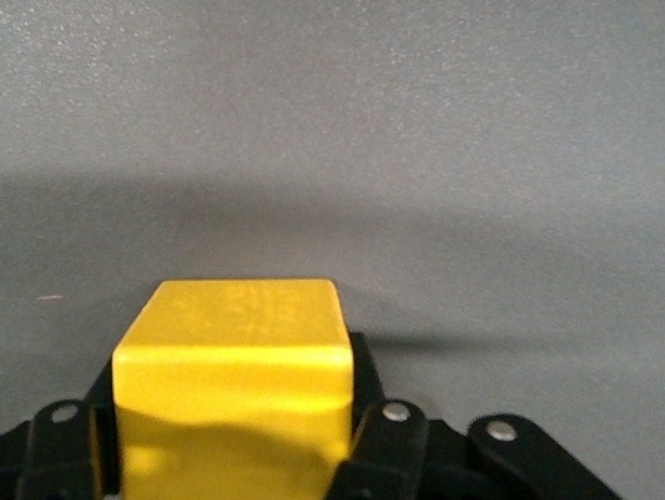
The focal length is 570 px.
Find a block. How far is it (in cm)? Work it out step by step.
Pixel: (232, 380)
Opposite edges: (114, 399), (353, 399)
Size in the image = 353 - 114 = 239 px
True size ≈ 4.8 cm
Distance from the camera = focal length * true size / size in the image = 570 * 4.8 / 239 = 11.4 cm
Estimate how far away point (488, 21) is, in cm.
15.5
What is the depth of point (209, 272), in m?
0.162
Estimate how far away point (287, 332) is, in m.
0.122
